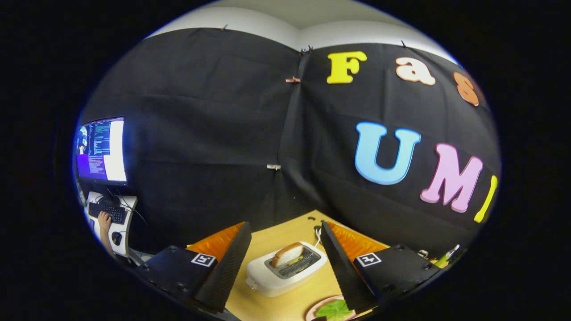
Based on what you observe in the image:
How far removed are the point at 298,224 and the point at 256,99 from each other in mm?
845

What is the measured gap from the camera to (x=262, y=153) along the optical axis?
2.934ft

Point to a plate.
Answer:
(314, 309)

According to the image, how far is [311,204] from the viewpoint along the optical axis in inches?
36.37

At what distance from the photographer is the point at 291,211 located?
3.365 ft

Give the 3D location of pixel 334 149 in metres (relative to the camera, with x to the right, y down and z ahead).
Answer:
(0.248, -0.107, 0.780)

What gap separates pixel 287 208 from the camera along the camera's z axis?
1027 millimetres

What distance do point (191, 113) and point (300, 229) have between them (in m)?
0.856

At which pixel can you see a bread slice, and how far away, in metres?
(287, 254), 0.285 metres

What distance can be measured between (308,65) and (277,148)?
78.6cm

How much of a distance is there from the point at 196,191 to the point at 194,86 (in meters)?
0.643

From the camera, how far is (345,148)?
0.731 m

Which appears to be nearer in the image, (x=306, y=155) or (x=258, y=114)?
(x=258, y=114)

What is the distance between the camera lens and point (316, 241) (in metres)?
0.570

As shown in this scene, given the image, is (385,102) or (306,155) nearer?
(385,102)

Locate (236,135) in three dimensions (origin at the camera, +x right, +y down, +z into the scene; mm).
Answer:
(-295, -194, 755)

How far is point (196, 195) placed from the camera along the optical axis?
0.671m

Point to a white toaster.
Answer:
[279,278]

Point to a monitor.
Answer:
[101, 149]

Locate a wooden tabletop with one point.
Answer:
(285,232)

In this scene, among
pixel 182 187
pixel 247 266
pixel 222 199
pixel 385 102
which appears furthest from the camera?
pixel 222 199

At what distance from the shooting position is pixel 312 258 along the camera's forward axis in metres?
0.313
